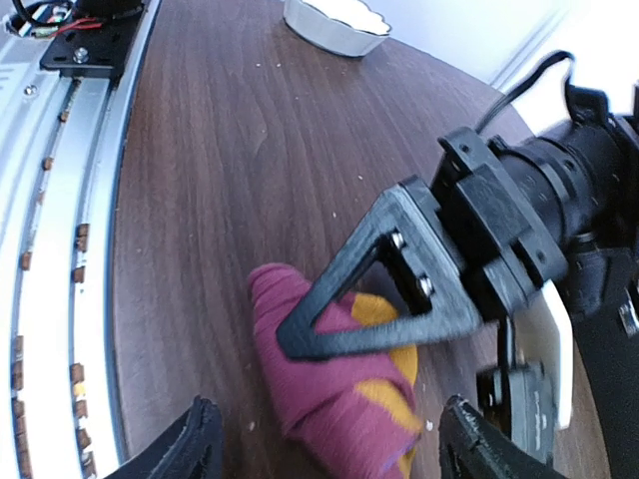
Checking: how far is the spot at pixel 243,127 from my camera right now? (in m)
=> About 0.226 m.
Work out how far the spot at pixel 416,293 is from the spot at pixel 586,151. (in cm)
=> About 11.2 cm.
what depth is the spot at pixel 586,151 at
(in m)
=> About 0.127 m.
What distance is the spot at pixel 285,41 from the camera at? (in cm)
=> About 32.3 cm.
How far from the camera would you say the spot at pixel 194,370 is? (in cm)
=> About 13.5 cm.
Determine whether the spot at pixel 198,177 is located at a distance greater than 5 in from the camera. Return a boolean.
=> True
